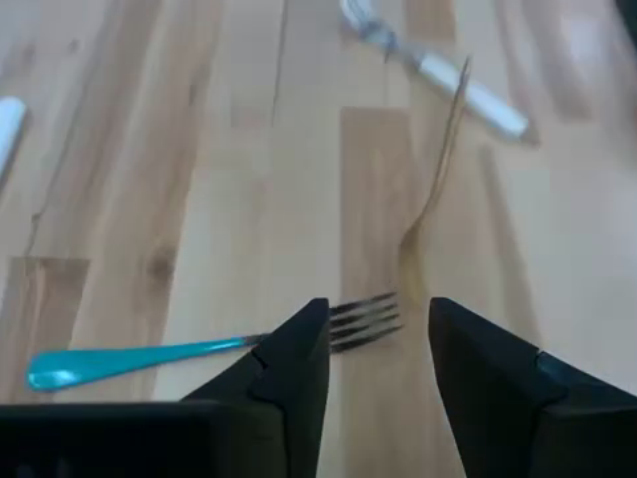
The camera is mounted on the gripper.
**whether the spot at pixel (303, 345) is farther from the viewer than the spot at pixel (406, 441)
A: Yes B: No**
B: No

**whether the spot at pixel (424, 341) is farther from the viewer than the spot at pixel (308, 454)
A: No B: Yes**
B: Yes

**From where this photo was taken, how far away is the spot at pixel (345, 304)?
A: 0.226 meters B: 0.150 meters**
A: 0.226 meters

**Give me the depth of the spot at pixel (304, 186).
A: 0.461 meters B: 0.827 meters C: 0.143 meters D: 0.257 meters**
D: 0.257 meters

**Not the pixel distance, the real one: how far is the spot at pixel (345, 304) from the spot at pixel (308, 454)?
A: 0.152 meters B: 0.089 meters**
A: 0.152 meters

